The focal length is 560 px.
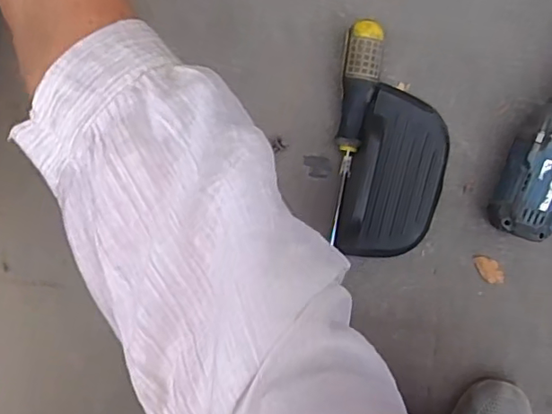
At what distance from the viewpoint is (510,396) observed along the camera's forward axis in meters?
0.514

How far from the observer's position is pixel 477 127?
513 mm

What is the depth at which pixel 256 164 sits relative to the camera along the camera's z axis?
245 mm

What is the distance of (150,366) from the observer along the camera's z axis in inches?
9.14

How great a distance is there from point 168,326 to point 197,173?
6.4cm

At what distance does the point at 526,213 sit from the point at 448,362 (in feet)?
0.555

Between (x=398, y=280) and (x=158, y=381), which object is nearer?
(x=158, y=381)

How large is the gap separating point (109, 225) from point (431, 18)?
1.285 feet

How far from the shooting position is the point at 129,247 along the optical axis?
242 millimetres

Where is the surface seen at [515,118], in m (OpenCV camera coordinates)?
(0.223, -0.082, 0.507)

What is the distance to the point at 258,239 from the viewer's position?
0.735ft

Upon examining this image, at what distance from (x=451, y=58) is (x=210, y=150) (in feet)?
1.151

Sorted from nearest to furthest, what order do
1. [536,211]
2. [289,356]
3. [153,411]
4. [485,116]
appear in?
1. [289,356]
2. [153,411]
3. [536,211]
4. [485,116]

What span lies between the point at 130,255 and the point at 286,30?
12.96 inches

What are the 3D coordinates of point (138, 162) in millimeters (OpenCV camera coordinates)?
(-57, -18, 249)

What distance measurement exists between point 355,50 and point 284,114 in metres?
0.084

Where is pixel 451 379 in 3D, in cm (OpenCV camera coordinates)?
(17.5, 17.2, 53.3)

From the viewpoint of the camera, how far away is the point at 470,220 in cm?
52.1

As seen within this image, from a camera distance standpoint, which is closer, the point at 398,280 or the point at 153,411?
the point at 153,411

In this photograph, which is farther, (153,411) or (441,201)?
(441,201)

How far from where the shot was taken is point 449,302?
1.738 ft

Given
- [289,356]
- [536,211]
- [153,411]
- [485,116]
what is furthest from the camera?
[485,116]

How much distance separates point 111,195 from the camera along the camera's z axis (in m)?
0.245
